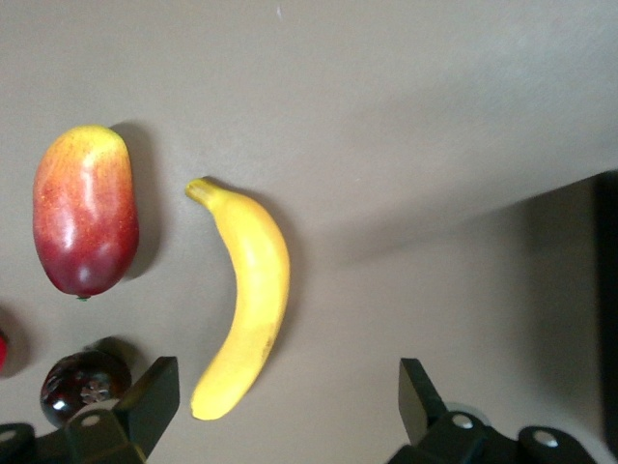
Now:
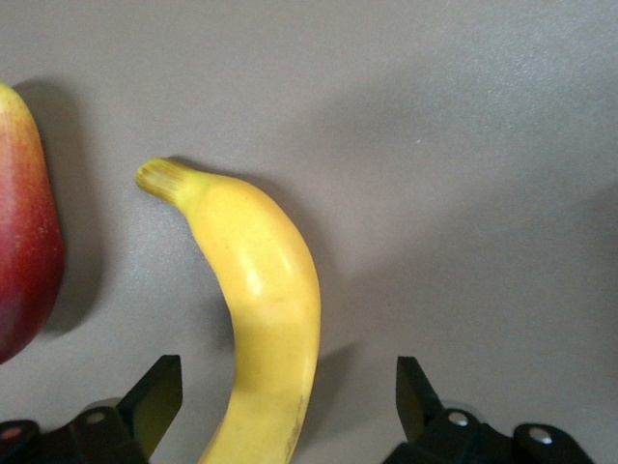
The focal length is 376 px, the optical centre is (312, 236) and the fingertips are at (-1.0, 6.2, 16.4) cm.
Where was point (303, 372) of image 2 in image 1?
[275, 310]
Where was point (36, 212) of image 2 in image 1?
[128, 207]
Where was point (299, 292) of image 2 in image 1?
[275, 265]
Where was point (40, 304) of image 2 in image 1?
[126, 261]
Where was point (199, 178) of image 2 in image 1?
[222, 194]
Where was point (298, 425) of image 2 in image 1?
[271, 340]
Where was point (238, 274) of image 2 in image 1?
[241, 252]
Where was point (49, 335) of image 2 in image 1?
[124, 279]
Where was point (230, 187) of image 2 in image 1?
[240, 202]
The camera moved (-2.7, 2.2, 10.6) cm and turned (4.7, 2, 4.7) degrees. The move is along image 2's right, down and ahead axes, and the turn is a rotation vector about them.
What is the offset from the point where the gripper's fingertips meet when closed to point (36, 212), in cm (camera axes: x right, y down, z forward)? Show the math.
Same point in image 1: (128, 207)
Lens distortion: small
With the camera's turn undone = (128, 207) rotated by (-4.7, -2, -4.7) degrees = (111, 254)
Disparity in x = 111 - 36 = 75 px
Pixels from centre = 111 - 312 = -201 px
Depth = (focal length * move right - pixels from centre * move ahead) / disparity = (376 * (-2.7) - (-201) * 10.6) / 75 = (-1015.2 - (-2130.6)) / 75 = 1115.4 / 75 = 14.9 cm
Right of the camera = (x - centre x) * depth / focal length = (36 - 312) * 14.9 / 376 = -10.9 cm
Down from the camera = (y - centre y) * depth / focal length = (212 - 236) * 14.9 / 376 = -1.0 cm
Offset = (right, down, depth) - fingertips = (-10.9, -1.0, 14.9) - (-1.0, 6.2, 16.4) = (-9.9, -7.2, -1.5) cm
Between the fingers? no
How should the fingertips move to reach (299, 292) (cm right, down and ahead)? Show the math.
Same point in image 1: (275, 265)
Lens distortion: small
With the camera's turn undone = (275, 265) rotated by (-4.7, -2, -4.7) degrees = (265, 300)
Disparity in x = 265 - 299 = -34 px
Pixels from centre = 265 - 312 = -47 px
Depth = (focal length * move right - pixels from centre * move ahead) / disparity = (376 * (-2.7) - (-47) * 10.6) / (-34) = (-1015.2 - (-498.2)) / (-34) = -517 / (-34) = 15.2 cm
Right of the camera = (x - centre x) * depth / focal length = (299 - 312) * 15.2 / 376 = -0.5 cm
Down from the camera = (y - centre y) * depth / focal length = (292 - 236) * 15.2 / 376 = 2.3 cm
Offset = (right, down, depth) - fingertips = (-0.5, 2.3, 15.2) - (-1.0, 6.2, 16.4) = (0.5, -3.9, -1.2) cm
Between the fingers? no
